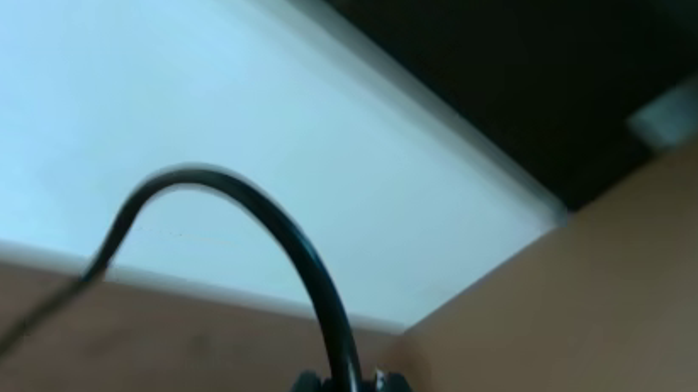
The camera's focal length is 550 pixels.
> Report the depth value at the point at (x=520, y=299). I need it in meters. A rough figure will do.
1.00
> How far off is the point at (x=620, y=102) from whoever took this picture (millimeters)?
901
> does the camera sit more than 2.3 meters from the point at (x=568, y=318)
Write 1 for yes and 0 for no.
0
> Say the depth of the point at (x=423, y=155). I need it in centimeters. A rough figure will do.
71
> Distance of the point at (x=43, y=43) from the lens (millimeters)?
418
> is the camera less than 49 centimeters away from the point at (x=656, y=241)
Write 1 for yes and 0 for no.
0
